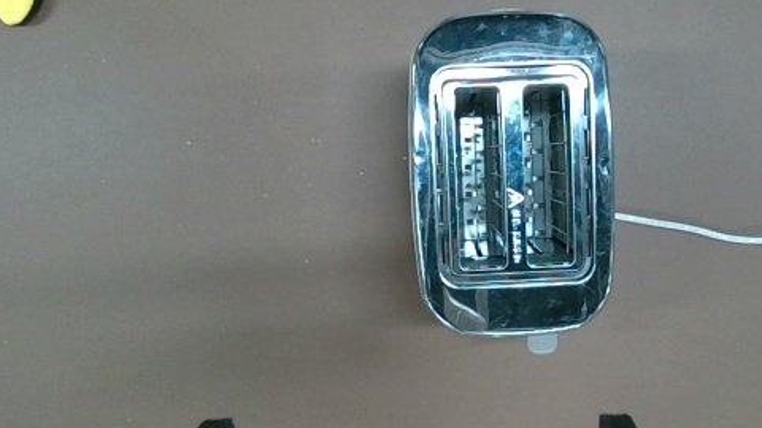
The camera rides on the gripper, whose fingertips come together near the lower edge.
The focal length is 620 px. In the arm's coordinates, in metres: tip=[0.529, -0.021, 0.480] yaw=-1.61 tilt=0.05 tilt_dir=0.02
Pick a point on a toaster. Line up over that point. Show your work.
Toaster: pixel (505, 194)
Going straight down, the gripper lands at: (443, 256)
Offset right in the image ≈ 0.048 m
Offset up in the image ≈ 0.047 m
Image right, in the arm's axes = (cos(yaw), sin(yaw)) = (cos(-1.61), sin(-1.61)) = (-0.039, -0.999)
Image up, in the arm's axes = (-sin(yaw), cos(yaw)) = (0.999, -0.039)
Move = offset right × image right + offset up × image up = 0.048 × (-0.039, -0.999) + 0.047 × (0.999, -0.039) = (0.045, -0.050) m
Goal = tip + move = (0.529, -0.021) + (0.045, -0.050) = (0.574, -0.071) m
Distance to move = √(0.045² + (-0.050)²) = 0.067 m
Lined up before moving (within 0.02 m)? 0.067 ≥ 0.02, so no
